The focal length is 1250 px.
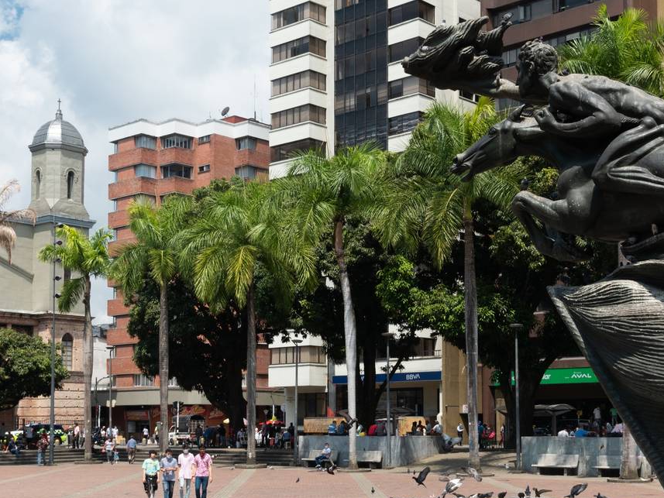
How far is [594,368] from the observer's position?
12.7 metres

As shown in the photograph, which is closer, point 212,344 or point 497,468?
point 497,468

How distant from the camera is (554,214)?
43.5ft

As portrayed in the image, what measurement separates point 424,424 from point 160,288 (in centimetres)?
1424

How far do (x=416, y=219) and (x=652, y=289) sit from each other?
22648mm

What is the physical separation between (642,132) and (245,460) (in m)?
35.0

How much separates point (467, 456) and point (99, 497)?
13.9 metres

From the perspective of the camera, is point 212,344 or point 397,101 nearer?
point 212,344

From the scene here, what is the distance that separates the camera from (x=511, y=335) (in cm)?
4071

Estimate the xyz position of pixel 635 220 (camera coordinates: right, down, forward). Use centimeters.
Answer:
(312, -29, 1268)

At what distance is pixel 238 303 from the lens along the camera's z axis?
163 ft

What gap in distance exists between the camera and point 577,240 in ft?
106

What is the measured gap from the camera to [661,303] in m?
11.9

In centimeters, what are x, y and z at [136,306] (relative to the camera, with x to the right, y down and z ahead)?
(-839, 243, 5451)

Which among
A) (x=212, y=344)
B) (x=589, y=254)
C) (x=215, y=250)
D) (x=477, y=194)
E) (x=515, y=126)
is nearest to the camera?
(x=515, y=126)

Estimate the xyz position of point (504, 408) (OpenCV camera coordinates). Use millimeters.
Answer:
(6948, 6370, 50334)

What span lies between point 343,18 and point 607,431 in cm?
3810

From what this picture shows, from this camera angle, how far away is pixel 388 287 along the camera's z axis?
42921 mm

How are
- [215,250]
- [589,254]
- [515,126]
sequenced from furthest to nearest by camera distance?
[215,250] → [589,254] → [515,126]

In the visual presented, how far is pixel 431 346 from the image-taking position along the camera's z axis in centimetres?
6741

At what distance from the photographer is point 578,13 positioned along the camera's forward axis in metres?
62.9

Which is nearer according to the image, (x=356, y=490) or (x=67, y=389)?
(x=356, y=490)

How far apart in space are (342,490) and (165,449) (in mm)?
11898
